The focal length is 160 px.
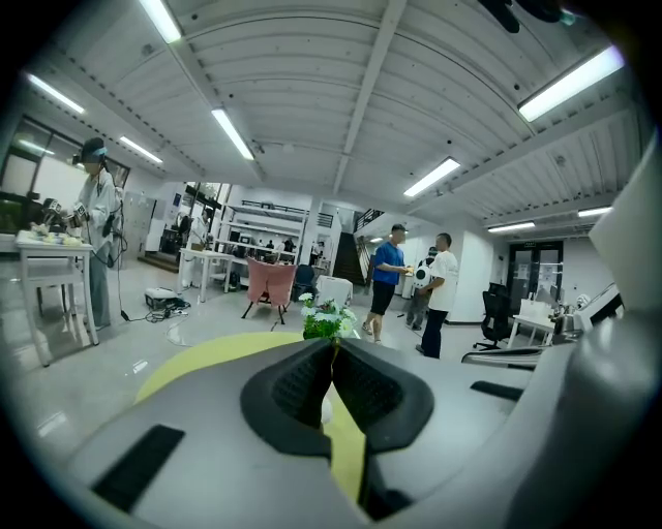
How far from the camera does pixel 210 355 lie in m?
0.295

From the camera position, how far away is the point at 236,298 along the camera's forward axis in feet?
9.272

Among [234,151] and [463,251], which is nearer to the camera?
[234,151]

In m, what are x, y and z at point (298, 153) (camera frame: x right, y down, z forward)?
(-0.635, -2.214, 2.758)

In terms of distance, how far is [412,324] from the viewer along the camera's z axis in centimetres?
309.7

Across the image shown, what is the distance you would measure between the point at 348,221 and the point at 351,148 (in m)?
3.364

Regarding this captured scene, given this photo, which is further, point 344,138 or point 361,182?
point 361,182

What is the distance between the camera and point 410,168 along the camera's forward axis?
100.76 inches

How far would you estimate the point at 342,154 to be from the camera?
2.361 metres

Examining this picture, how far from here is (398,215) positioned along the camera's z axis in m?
4.251

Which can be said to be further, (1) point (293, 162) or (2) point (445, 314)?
(1) point (293, 162)

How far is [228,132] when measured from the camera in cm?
170.9

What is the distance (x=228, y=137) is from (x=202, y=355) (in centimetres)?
369.8

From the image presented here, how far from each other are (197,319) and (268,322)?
992 millimetres

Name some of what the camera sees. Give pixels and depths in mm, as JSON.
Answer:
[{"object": "flowers", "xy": [328, 321], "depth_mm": 361}]

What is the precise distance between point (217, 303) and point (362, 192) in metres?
4.211

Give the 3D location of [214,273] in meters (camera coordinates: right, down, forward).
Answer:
(-3.124, 0.281, 3.698)

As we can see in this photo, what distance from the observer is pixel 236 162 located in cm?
314.8
